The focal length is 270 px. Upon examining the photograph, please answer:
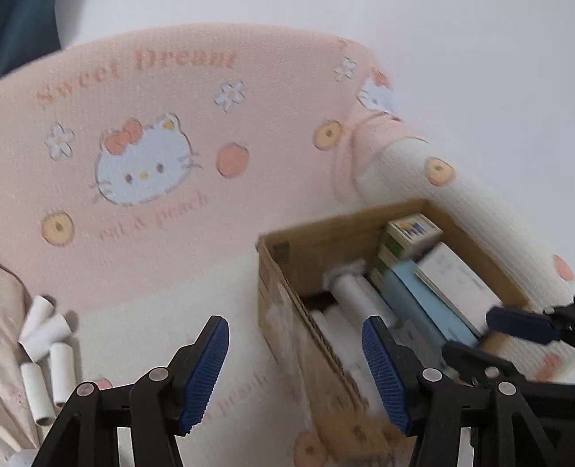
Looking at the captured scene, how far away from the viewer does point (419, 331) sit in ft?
0.956

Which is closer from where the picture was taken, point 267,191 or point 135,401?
point 135,401

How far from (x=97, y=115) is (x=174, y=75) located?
145mm

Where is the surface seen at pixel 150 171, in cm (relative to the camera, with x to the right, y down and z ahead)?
(-24.7, -11.5, 43.8)

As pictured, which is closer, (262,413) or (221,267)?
(262,413)

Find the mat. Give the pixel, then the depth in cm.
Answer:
(137,143), 40.1 cm

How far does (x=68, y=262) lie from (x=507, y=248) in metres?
0.739

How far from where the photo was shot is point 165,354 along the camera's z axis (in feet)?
1.187

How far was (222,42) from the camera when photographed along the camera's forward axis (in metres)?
0.377

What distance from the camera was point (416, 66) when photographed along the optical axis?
0.459m

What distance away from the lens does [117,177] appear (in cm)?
40.7

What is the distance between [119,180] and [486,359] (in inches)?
20.77

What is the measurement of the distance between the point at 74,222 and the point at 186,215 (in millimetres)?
228

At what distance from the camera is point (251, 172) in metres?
0.535

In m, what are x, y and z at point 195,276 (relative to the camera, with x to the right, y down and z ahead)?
(-0.172, 0.078, 0.479)

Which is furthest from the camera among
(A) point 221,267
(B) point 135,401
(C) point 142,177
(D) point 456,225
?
(A) point 221,267

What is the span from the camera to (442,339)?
0.882 feet

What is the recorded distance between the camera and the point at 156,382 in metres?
0.069
